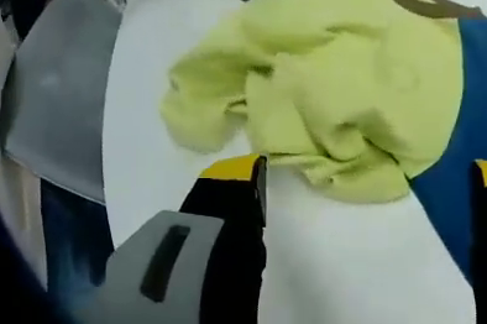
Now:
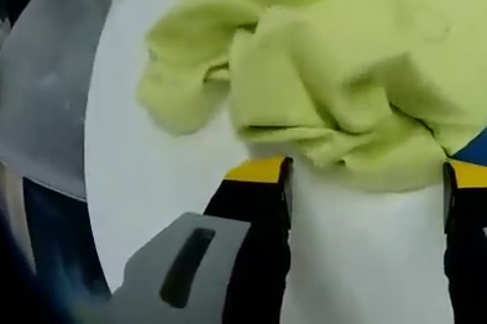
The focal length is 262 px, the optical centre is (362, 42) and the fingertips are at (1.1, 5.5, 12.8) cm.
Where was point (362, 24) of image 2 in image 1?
[351, 73]
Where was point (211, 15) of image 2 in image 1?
[229, 58]
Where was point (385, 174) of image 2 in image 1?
[363, 191]
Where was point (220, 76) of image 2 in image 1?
[238, 110]
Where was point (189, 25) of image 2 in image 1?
[209, 63]
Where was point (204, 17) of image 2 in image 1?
[222, 59]
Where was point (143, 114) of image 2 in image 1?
[165, 134]
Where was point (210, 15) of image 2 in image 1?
[228, 58]
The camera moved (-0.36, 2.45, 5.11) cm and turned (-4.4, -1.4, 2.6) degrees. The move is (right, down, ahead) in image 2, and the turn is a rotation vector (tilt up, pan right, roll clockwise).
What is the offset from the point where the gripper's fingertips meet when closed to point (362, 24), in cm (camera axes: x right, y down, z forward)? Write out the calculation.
Match in image 1: (351, 73)
Lens distortion: small
Without the rotation = (351, 73) rotated by (4.4, 1.4, -2.6) degrees = (358, 53)
Parallax in y = 53 - 24 = 29 px
Pixels from centre = 53 - 42 = 11 px
Depth = (focal length * move down - pixels from centre * move ahead) / parallax = (262 * 2.45 - 11 * 5.11) / 29 = (641.9 - 56.21) / 29 = 585.69 / 29 = 20.2 cm
Right of the camera = (x - centre x) * depth / focal length = (362 - 362) * 20.2 / 262 = 0.0 cm
Down from the camera = (y - centre y) * depth / focal length = (24 - 42) * 20.2 / 262 = -1.4 cm
Offset = (right, down, depth) - fingertips = (0.0, -1.4, 20.2) - (1.1, 5.5, 12.8) = (-1.1, -6.9, 7.4) cm
Between the fingers? no
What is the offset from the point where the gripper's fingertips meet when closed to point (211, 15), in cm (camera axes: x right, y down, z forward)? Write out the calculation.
Match in image 1: (229, 58)
Lens distortion: too large to triangulate
Depth by eye: about 17.0 cm
Right of the camera: about -11.1 cm
Down from the camera: about -2.0 cm
Offset = (right, down, depth) - fingertips = (-11.1, -2.0, 17.0) - (1.1, 5.5, 12.8) = (-12.2, -7.5, 4.2) cm
Between the fingers? no
